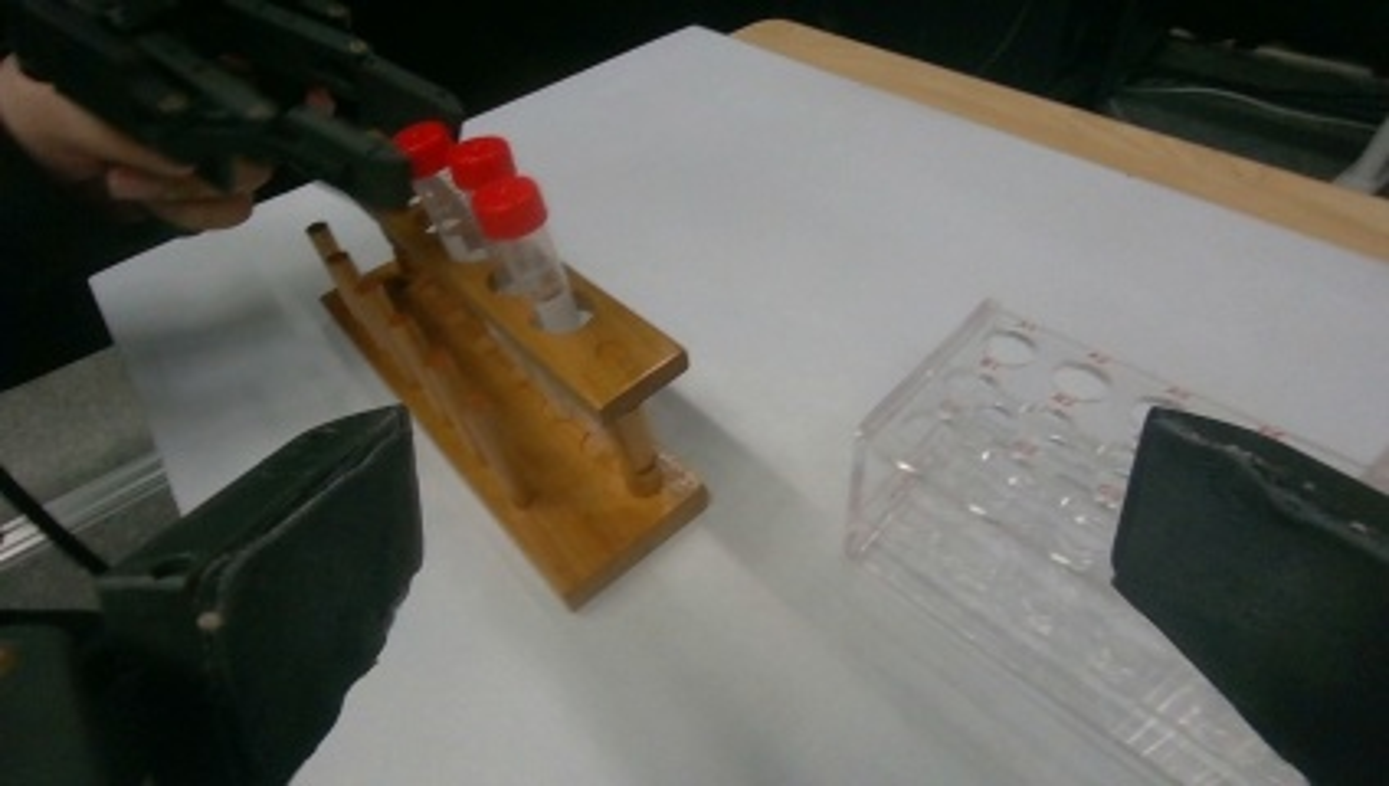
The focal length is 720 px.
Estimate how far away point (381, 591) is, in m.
0.077
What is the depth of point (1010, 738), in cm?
21.6
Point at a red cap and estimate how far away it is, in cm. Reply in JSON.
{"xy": [509, 204], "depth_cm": 20.6}
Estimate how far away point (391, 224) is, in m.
0.297
